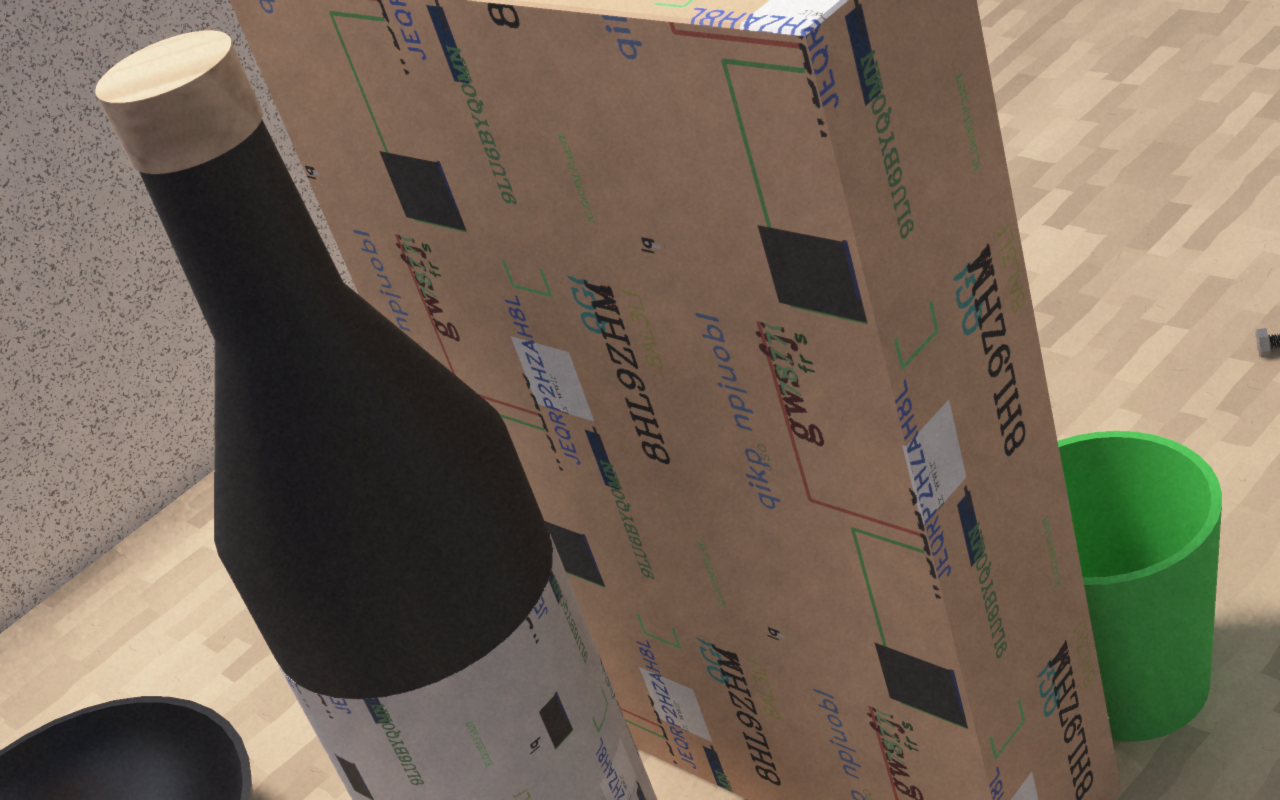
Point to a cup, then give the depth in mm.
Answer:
(1158, 604), 508 mm

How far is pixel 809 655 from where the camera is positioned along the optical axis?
1.622 ft

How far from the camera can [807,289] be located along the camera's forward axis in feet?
1.307

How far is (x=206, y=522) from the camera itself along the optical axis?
2.573ft

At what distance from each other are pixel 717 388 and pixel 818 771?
146 mm

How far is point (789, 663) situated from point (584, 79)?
7.25 inches

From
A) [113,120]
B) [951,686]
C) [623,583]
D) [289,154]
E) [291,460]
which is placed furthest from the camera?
[289,154]

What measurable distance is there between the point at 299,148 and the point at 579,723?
178 millimetres

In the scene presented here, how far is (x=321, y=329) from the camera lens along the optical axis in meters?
0.403

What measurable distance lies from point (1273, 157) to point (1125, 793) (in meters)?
0.354

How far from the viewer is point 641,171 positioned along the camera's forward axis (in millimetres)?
411

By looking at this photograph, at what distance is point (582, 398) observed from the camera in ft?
1.606

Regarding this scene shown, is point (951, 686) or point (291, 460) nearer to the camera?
point (291, 460)

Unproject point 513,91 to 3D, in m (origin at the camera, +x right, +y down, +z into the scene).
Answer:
(-0.030, -0.072, 0.424)

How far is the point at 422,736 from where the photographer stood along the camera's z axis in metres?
0.440

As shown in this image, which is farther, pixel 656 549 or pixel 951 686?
pixel 656 549

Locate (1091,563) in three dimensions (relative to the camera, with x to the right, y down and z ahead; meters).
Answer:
(0.142, 0.052, 0.572)

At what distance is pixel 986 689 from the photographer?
463 millimetres
